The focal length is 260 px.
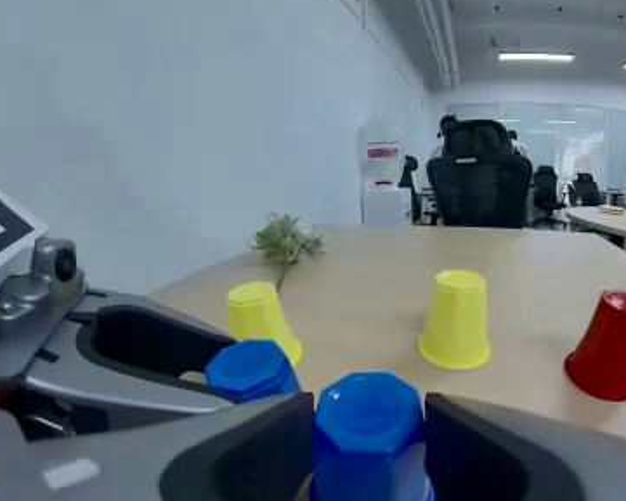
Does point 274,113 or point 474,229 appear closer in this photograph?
point 474,229

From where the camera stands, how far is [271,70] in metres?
0.967

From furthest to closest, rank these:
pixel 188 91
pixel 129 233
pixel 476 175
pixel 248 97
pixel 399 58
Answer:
pixel 399 58, pixel 476 175, pixel 248 97, pixel 188 91, pixel 129 233

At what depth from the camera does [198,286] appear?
1.711 feet

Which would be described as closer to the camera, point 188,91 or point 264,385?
point 264,385

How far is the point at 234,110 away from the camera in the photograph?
84.7cm

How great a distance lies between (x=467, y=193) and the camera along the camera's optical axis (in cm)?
105.0

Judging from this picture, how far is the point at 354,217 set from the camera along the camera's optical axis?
166.9 centimetres

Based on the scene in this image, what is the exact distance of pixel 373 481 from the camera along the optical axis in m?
0.086

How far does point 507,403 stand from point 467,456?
14.0 centimetres

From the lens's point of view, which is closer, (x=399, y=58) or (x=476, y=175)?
(x=476, y=175)

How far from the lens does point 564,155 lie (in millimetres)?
3242

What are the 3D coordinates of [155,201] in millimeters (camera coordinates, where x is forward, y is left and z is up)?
(651, 411, 127)

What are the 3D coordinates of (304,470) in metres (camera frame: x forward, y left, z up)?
(0.093, 0.008, -0.094)

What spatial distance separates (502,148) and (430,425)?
3.834ft

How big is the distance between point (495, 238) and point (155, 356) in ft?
2.480

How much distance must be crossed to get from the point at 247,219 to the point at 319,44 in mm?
1067

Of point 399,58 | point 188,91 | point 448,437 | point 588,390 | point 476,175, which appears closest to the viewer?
point 448,437

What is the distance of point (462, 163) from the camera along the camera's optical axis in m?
1.003

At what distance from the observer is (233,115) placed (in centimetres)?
84.5

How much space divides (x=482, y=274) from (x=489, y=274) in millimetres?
13

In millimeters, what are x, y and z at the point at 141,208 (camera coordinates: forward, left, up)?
(620, 431, 105)

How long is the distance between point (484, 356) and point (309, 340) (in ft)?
0.620
